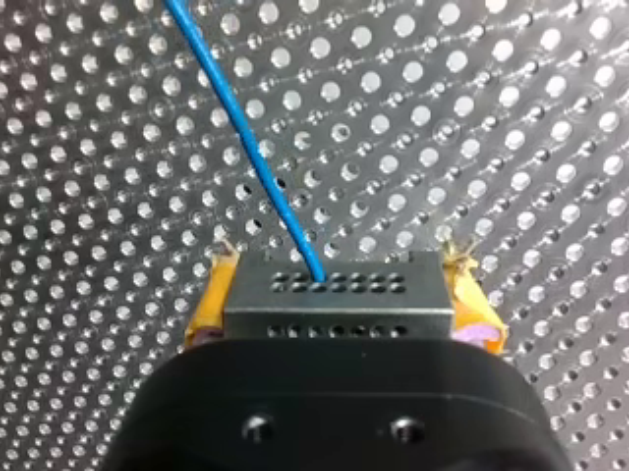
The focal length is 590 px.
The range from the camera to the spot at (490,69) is 10 in.
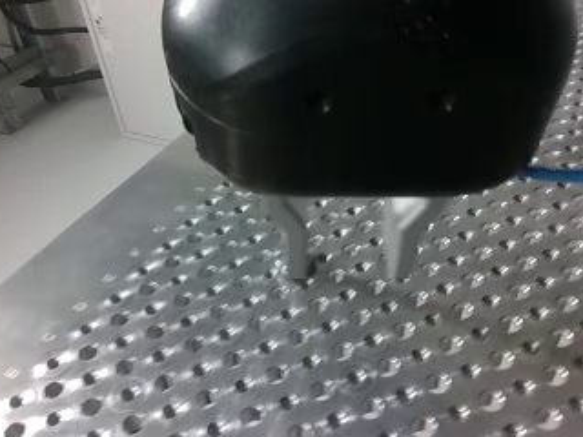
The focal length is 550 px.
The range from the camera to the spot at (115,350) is 9 in.
